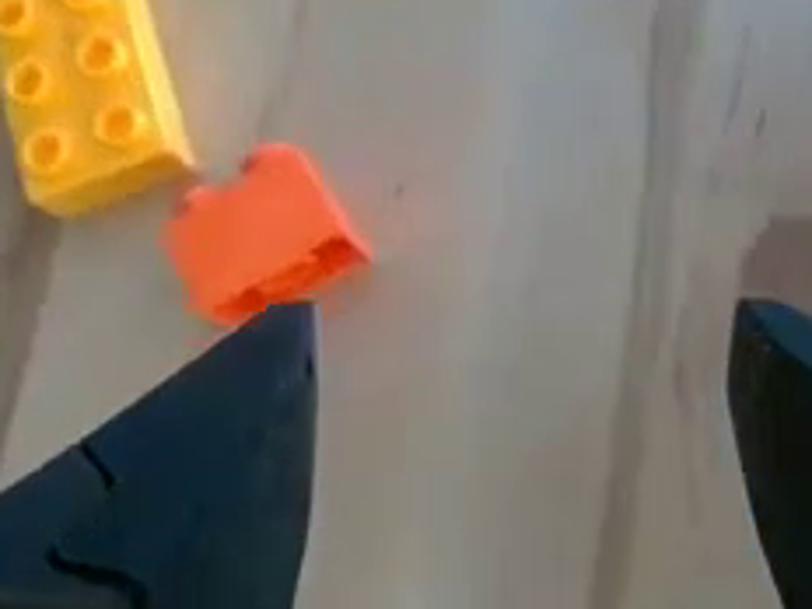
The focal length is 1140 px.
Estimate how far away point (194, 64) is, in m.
0.26
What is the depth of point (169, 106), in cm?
25.1
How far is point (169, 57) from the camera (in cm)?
26.1
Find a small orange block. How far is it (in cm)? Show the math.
Position in the image: (260, 236)
Opposite edges: (183, 287), (331, 193)
Size in the image = √((331 − 183)² + (287 − 193)²) = 175 px
Actual size ≈ 3.3 cm
Distance = focal length × actual size / size in the image = 1140 × 3.3 / 175 = 21.5 cm
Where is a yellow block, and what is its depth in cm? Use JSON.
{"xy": [75, 50], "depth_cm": 24.1}
